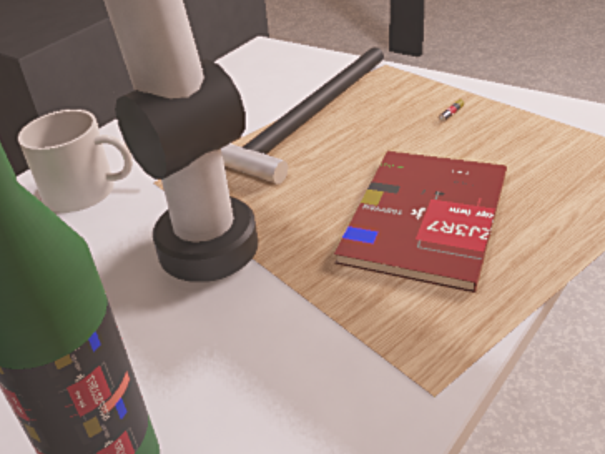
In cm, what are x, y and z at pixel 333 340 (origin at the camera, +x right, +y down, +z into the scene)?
(2.4, 9.1, 52.5)

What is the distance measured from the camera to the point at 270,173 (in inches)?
27.12

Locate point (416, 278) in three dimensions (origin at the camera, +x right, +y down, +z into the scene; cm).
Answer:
(9.8, 4.5, 57.2)

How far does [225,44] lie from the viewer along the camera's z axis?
196.6 centimetres

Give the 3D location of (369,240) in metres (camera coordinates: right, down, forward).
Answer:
(0.061, 0.012, 0.599)

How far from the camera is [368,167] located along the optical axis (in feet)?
2.35

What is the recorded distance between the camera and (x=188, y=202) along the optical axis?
55.0cm

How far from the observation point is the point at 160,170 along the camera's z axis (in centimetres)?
51.0

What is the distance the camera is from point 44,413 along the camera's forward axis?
13.74 inches

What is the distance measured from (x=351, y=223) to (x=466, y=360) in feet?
0.57

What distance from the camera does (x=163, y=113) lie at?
0.48 meters

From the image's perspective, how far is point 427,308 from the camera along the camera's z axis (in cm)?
54.5

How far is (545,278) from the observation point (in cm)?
56.4
